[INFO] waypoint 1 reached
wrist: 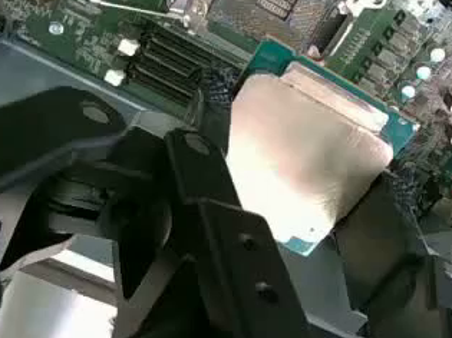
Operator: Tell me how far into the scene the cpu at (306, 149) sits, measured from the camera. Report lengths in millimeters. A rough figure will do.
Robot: Depth: 145 mm.
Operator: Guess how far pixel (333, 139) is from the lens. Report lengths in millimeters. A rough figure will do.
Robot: Maybe 142 mm.
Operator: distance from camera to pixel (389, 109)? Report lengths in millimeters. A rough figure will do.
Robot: The depth is 143 mm.
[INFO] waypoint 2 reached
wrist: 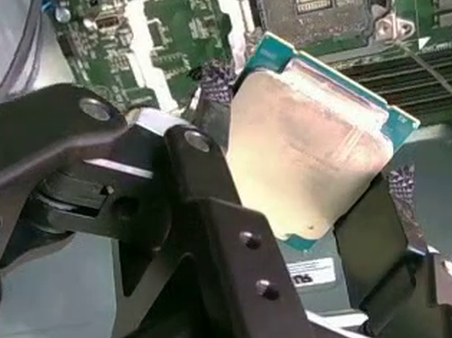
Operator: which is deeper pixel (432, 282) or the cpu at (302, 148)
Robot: It's the cpu at (302, 148).
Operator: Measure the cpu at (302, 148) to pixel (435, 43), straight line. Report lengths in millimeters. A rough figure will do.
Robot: ~205 mm
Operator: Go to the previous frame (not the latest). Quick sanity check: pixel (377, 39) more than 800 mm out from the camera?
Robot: no
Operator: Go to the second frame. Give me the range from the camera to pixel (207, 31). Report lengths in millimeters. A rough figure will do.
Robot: It's roughly 319 mm from the lens.
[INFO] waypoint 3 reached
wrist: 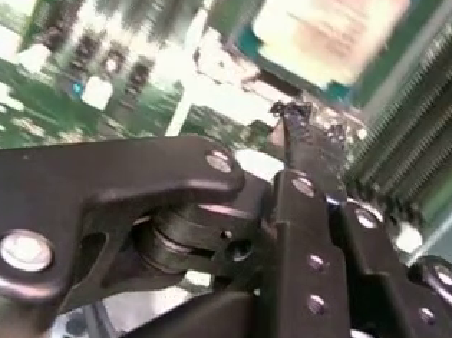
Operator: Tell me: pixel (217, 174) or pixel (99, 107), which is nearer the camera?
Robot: Pixel (217, 174) is closer.
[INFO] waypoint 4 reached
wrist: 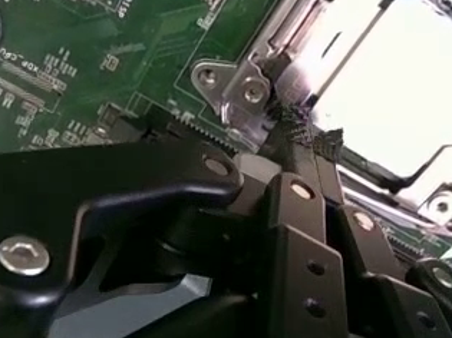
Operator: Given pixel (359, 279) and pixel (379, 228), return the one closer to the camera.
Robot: It's pixel (359, 279).
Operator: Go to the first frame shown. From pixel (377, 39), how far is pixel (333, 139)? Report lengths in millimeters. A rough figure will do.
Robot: approx 195 mm
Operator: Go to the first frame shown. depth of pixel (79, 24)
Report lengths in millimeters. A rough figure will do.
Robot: 324 mm from the camera.
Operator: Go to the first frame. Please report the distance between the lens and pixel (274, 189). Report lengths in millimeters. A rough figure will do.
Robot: I'd estimate 153 mm.
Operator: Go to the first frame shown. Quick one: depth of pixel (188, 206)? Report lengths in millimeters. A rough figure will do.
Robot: I'd estimate 92 mm.
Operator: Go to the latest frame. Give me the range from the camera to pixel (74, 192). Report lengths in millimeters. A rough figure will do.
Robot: It's about 88 mm away.
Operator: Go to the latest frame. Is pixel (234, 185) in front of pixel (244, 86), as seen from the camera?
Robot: yes
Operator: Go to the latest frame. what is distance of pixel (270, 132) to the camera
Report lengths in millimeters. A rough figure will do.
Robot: I'd estimate 159 mm.
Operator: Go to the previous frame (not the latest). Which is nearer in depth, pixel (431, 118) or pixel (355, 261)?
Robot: Pixel (355, 261), it seems.
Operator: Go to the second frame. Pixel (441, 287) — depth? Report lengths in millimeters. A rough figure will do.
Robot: I'd say 108 mm.
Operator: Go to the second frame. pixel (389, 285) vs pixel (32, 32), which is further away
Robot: Pixel (32, 32).
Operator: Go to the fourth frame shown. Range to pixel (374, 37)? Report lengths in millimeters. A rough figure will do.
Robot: Somewhere near 148 mm.
